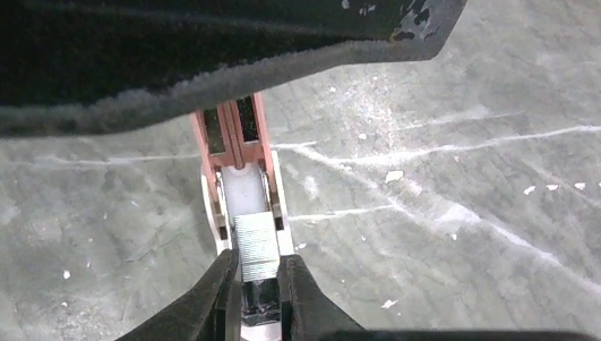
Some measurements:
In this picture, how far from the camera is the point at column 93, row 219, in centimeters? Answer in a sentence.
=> Along the camera's viewing axis, the point at column 93, row 219 is 18.7 cm out.
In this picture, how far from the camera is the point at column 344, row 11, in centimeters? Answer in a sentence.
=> Along the camera's viewing axis, the point at column 344, row 11 is 6.5 cm out.
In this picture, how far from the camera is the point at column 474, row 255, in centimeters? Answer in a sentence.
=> Along the camera's viewing axis, the point at column 474, row 255 is 18.4 cm out.
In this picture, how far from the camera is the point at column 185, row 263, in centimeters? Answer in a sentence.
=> Along the camera's viewing axis, the point at column 185, row 263 is 18.2 cm out.
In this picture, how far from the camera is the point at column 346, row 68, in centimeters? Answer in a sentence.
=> Along the camera's viewing axis, the point at column 346, row 68 is 20.6 cm out.
